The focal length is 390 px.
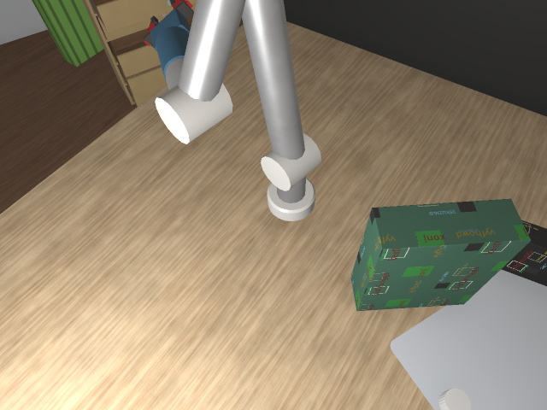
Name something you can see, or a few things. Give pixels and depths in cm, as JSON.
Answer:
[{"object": "box", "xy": [434, 253], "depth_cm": 45.9}]

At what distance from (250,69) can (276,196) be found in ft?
1.375

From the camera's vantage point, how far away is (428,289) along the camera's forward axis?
555 millimetres

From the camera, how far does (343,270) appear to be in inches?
26.00

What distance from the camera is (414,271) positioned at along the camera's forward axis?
1.640ft

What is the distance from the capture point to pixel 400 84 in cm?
91.7

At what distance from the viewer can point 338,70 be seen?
954 millimetres

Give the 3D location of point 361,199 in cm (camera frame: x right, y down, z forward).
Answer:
(16.6, -1.1, 74.0)

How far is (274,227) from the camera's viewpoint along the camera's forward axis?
71.2 centimetres

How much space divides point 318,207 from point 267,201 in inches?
3.87

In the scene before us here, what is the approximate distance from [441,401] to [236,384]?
0.937 ft

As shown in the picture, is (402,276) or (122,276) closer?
(402,276)

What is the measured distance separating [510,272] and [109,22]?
1486 mm

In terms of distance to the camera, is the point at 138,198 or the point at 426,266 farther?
the point at 138,198

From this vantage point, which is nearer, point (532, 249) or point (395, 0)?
point (532, 249)

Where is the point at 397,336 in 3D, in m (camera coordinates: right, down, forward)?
(0.188, 0.201, 0.596)

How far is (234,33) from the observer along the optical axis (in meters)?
0.450

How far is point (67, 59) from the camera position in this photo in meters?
2.101
